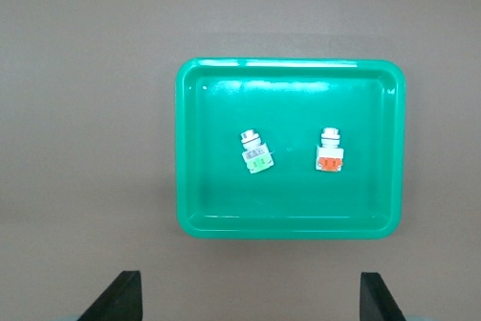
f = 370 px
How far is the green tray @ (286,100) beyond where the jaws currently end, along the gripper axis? 40.4 cm or so.
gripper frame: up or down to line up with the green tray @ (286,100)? Move up.
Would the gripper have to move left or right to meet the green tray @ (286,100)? Right.
